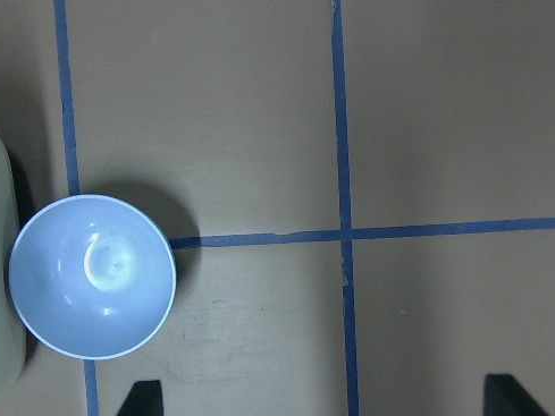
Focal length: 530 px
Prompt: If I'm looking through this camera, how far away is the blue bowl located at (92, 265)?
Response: about 47.2 cm

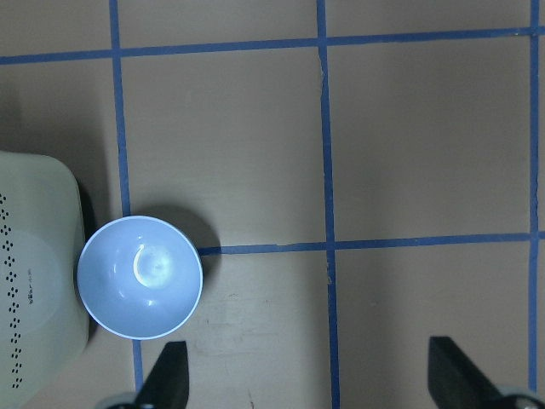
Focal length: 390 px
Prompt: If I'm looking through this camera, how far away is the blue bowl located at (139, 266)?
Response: about 47.2 cm

